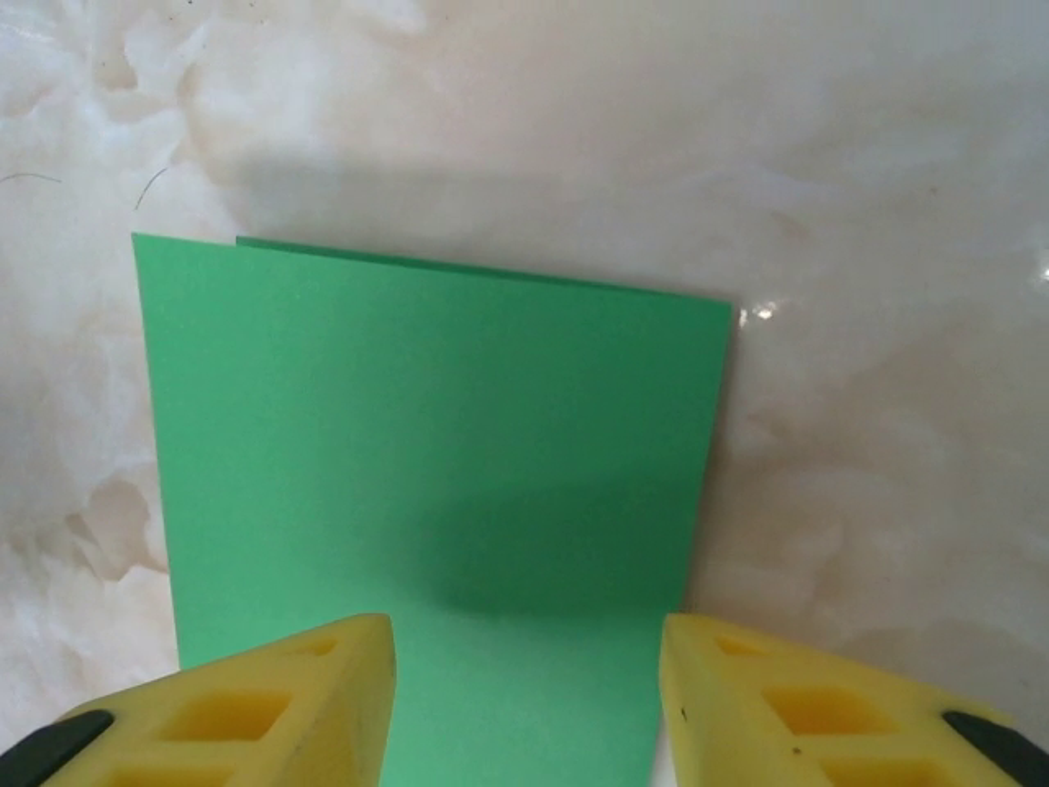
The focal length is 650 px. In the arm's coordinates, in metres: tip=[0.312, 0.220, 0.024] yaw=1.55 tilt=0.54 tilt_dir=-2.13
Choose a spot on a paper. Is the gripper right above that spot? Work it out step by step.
Paper: pixel (426, 443)
Going straight down, the gripper lands at: (564, 605)
Gap right in the image ≈ -0.023 m
Gap up in the image ≈ 0.026 m
Image right, in the arm's axes = (cos(yaw), sin(yaw)) = (cos(1.55), sin(1.55)) = (0.021, 1.000)
Image up, in the arm's axes = (-sin(yaw), cos(yaw)) = (-1.000, 0.021)
Move = gap right × image right + gap up × image up = -0.023 × (0.021, 1.000) + 0.026 × (-1.000, 0.021) = (-0.026, -0.022) m
Target = tip + move = (0.312, 0.220) + (-0.026, -0.022) = (0.286, 0.198) m
Distance to move = √((-0.026)² + (-0.022)²) = 0.034 m
Lined up (within 0.02 m)? 0.034 ≥ 0.02, so no
